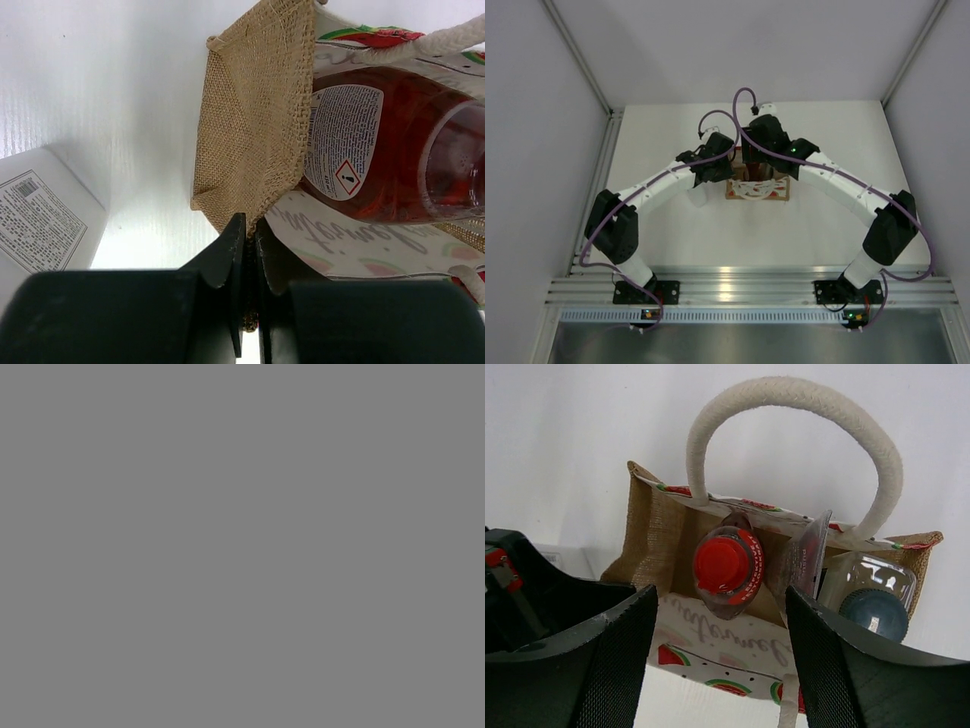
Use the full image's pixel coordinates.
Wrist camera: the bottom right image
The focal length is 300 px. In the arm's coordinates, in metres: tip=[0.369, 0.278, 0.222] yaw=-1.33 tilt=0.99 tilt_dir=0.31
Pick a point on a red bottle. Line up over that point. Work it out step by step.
Red bottle: pixel (721, 565)
Where the gripper would land: (720, 588)
Gap right in the image ≈ 0.001 m
Gap up in the image ≈ 0.012 m
Image right, in the arm's axes = (cos(yaw), sin(yaw)) = (cos(-1.33), sin(-1.33)) = (0.238, -0.971)
Image up, in the arm's axes = (-sin(yaw), cos(yaw)) = (0.971, 0.238)
Move = gap right × image right + gap up × image up = 0.001 × (0.238, -0.971) + 0.012 × (0.971, 0.238) = (0.012, 0.002) m
Target = tip + move = (0.369, 0.278) + (0.012, 0.002) = (0.381, 0.280) m
Length of the move = √(0.012² + 0.002²) = 0.012 m
Lined up to begin with (within 0.02 m)? 0.012 < 0.02, so yes
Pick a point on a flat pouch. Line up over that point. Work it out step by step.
Flat pouch: pixel (807, 557)
Where the gripper would land: (720, 588)
Gap right in the image ≈ 0.046 m
Gap up in the image ≈ 0.017 m
Image right, in the arm's axes = (cos(yaw), sin(yaw)) = (cos(-1.33), sin(-1.33)) = (0.238, -0.971)
Image up, in the arm's axes = (-sin(yaw), cos(yaw)) = (0.971, 0.238)
Move = gap right × image right + gap up × image up = 0.046 × (0.238, -0.971) + 0.017 × (0.971, 0.238) = (0.027, -0.041) m
Target = tip + move = (0.369, 0.278) + (0.027, -0.041) = (0.396, 0.237) m
Length of the move = √(0.027² + (-0.041)²) = 0.049 m
Lined up to begin with (within 0.02 m)? 0.049 ≥ 0.02, so no
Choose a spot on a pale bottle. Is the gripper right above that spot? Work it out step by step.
Pale bottle: pixel (875, 611)
Where the gripper would land: (720, 588)
Gap right in the image ≈ 0.083 m
Gap up in the image ≈ -0.012 m
Image right, in the arm's axes = (cos(yaw), sin(yaw)) = (cos(-1.33), sin(-1.33)) = (0.238, -0.971)
Image up, in the arm's axes = (-sin(yaw), cos(yaw)) = (0.971, 0.238)
Move = gap right × image right + gap up × image up = 0.083 × (0.238, -0.971) + (-0.012) × (0.971, 0.238) = (0.008, -0.083) m
Target = tip + move = (0.369, 0.278) + (0.008, -0.083) = (0.377, 0.195) m
Length of the move = √(0.008² + (-0.083)²) = 0.083 m
Lined up (within 0.02 m)? 0.083 ≥ 0.02, so no
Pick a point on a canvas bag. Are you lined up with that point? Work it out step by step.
Canvas bag: pixel (662, 531)
Where the gripper would land: (720, 588)
Gap right in the image ≈ -0.063 m
Gap up in the image ≈ 0.048 m
Image right, in the arm's axes = (cos(yaw), sin(yaw)) = (cos(-1.33), sin(-1.33)) = (0.238, -0.971)
Image up, in the arm's axes = (-sin(yaw), cos(yaw)) = (0.971, 0.238)
Move = gap right × image right + gap up × image up = -0.063 × (0.238, -0.971) + 0.048 × (0.971, 0.238) = (0.032, 0.073) m
Target = tip + move = (0.369, 0.278) + (0.032, 0.073) = (0.401, 0.351) m
Length of the move = √(0.032² + 0.073²) = 0.080 m
Lined up (within 0.02 m)? 0.080 ≥ 0.02, so no
